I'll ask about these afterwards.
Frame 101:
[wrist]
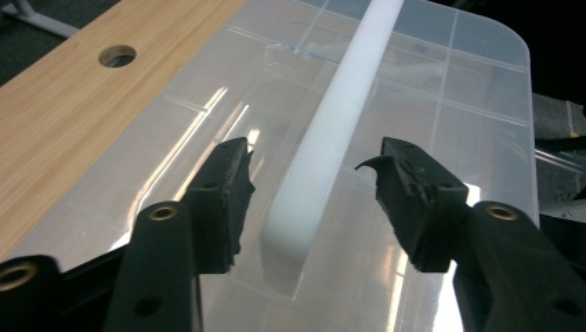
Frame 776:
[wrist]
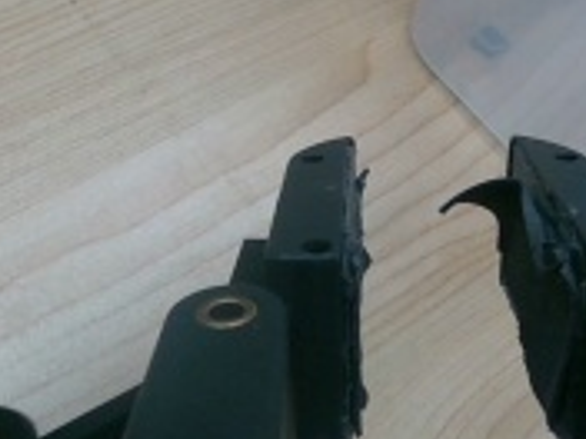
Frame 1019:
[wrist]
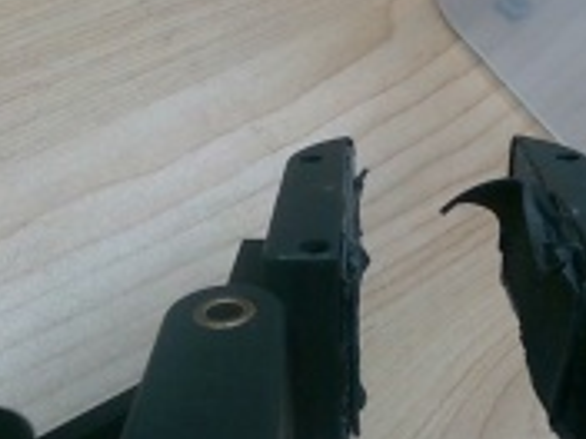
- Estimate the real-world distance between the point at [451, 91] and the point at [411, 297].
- Approx. 2.8 in.
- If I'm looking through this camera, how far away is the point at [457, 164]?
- Approx. 8.2 in.
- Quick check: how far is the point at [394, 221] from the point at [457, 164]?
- Approx. 1.1 in.
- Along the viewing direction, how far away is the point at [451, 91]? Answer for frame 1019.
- Approx. 8.7 in.
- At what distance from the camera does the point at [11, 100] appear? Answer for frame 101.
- Approx. 14.4 in.
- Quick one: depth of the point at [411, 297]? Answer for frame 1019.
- Approx. 7.4 in.
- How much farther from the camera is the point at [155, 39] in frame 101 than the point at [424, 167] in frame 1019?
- 9.4 in.
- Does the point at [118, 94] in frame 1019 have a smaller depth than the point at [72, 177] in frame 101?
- Yes.
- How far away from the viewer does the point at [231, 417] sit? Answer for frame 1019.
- Approx. 2.5 in.
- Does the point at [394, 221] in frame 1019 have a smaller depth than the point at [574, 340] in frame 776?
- No.
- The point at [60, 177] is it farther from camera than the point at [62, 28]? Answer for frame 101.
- No.
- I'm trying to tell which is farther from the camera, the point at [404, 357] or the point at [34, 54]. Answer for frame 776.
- The point at [34, 54].
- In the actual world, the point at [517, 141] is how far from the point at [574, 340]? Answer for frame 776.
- Approx. 1.6 in.
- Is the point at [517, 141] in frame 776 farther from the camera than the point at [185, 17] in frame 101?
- No.
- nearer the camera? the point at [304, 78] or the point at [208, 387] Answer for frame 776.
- The point at [208, 387].
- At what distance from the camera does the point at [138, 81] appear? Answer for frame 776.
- Approx. 8.7 in.
